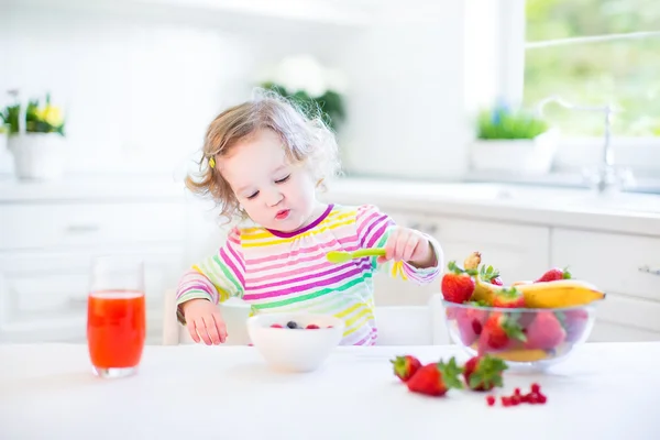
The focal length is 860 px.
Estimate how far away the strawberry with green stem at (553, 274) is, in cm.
102.6
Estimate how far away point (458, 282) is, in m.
0.96
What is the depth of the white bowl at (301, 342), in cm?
97.1
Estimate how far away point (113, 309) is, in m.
0.97
